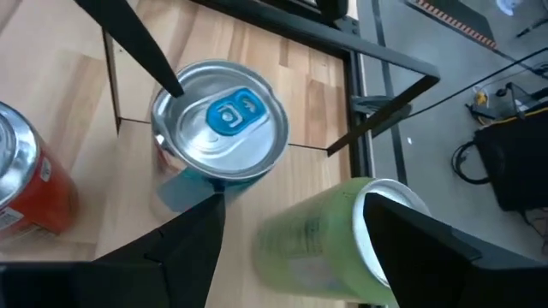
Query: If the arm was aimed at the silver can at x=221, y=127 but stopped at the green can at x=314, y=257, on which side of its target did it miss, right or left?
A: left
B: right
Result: B
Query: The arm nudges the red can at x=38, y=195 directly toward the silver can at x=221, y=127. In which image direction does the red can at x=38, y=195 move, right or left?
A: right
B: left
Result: A
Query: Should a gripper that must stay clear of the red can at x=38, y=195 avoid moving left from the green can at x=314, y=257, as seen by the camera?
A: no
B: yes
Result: B
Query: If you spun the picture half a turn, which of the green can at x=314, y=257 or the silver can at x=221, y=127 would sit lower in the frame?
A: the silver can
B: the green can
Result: A
